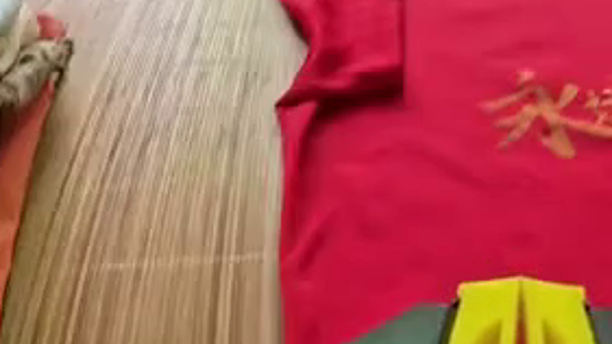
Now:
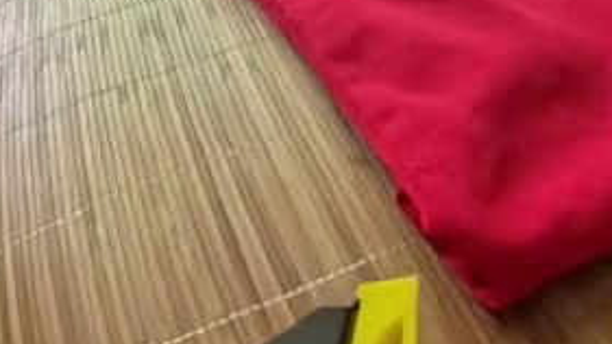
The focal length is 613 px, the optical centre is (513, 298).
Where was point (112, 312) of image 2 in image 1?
[129, 335]
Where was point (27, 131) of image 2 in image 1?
[124, 186]
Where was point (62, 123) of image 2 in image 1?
[147, 189]
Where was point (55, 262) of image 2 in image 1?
[109, 289]
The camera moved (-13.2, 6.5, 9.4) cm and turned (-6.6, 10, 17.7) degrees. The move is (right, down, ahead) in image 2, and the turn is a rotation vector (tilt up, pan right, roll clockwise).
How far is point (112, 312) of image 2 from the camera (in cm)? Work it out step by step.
In image 1: (129, 335)
Lens distortion: too large to triangulate
Depth by eye ≈ 22.1 cm
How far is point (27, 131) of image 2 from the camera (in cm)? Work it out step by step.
In image 1: (124, 186)
Lens distortion: too large to triangulate
Depth by eye ≈ 26.2 cm
